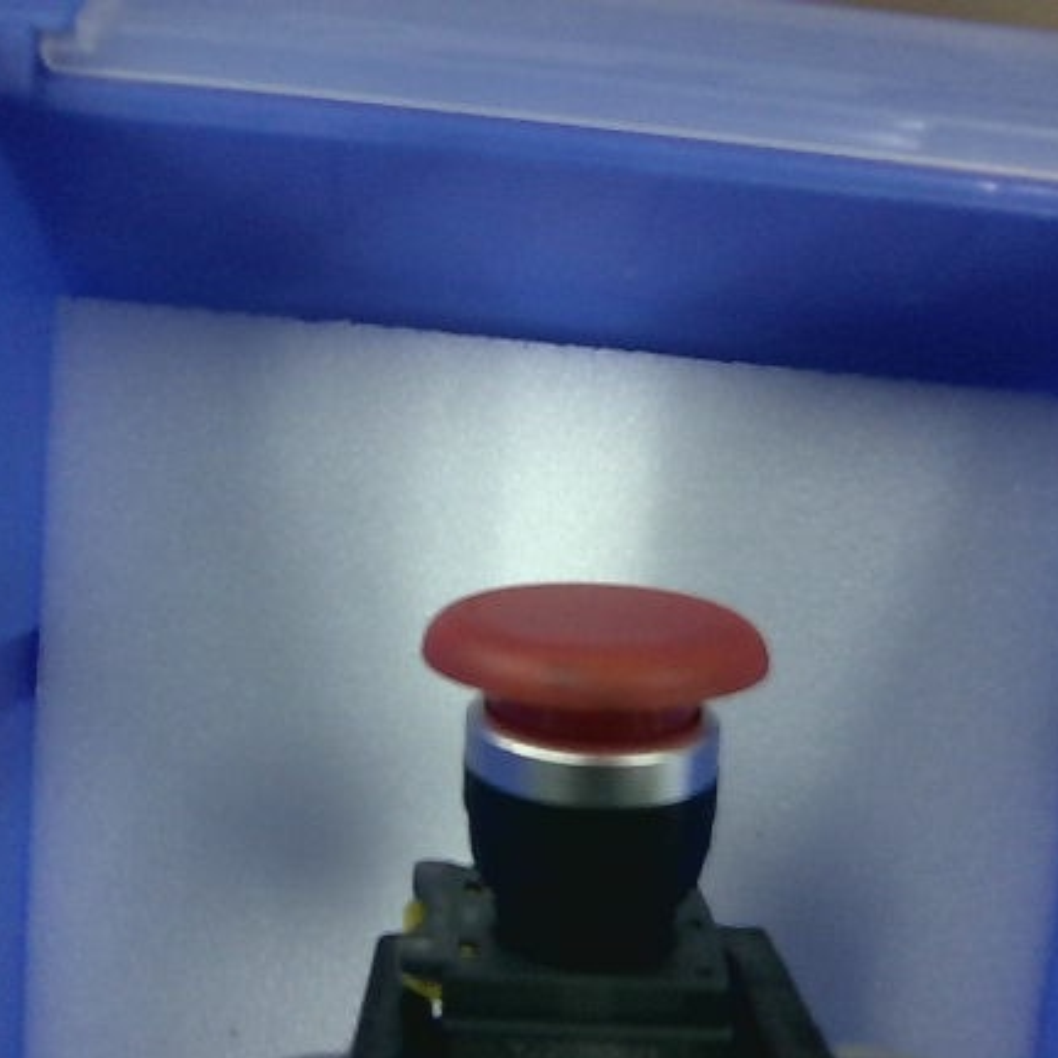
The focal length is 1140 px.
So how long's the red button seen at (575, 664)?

around 1.7 inches

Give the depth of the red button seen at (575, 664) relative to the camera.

around 5.3 inches

